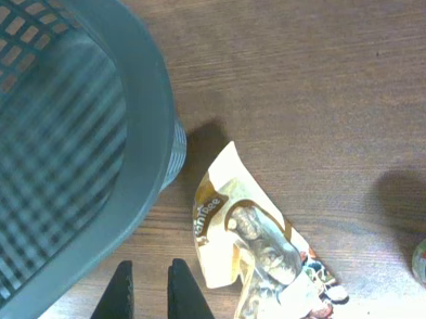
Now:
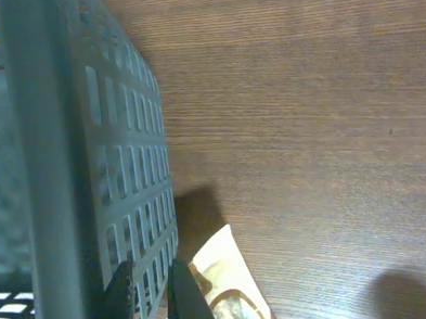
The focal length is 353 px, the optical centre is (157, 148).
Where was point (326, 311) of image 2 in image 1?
[338, 216]
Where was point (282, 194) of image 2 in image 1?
[290, 118]
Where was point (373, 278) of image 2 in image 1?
[375, 180]
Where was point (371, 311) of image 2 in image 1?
[376, 210]
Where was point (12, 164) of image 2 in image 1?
[54, 119]
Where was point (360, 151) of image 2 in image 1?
[353, 73]
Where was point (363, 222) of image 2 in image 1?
[362, 134]
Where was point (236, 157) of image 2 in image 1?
[248, 92]
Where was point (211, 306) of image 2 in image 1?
[237, 212]
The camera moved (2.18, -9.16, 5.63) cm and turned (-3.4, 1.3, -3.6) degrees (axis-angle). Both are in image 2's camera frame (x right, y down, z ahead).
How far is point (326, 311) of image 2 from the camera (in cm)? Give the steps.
In image 1: (338, 216)
Lens distortion: small
Without the rotation = (338, 216) rotated by (3.4, -1.3, 3.6) degrees = (322, 205)
Shift in y = 205 − 311 = -106 px
Pixels from centre = 205 − 148 = 57 px
Depth = (focal length × move down − pixels from centre × move ahead) ÷ shift = (353 × (-9.16) − 57 × 5.63) ÷ (-106) = (-3233.48 − 320.91) ÷ (-106) = -3554.39 ÷ (-106) = 33.5 cm
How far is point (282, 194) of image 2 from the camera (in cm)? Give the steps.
In image 1: (290, 118)
Lens distortion: small
Without the rotation = (290, 118) rotated by (3.4, -1.3, 3.6) degrees = (284, 105)
Shift in y = 105 − 194 = -89 px
Pixels from centre = 105 − 148 = -43 px
Depth = (focal length × move down − pixels from centre × move ahead) ÷ shift = (353 × (-9.16) − (-43) × 5.63) ÷ (-89) = (-3233.48 − (-242.09)) ÷ (-89) = -2991.39 ÷ (-89) = 33.6 cm
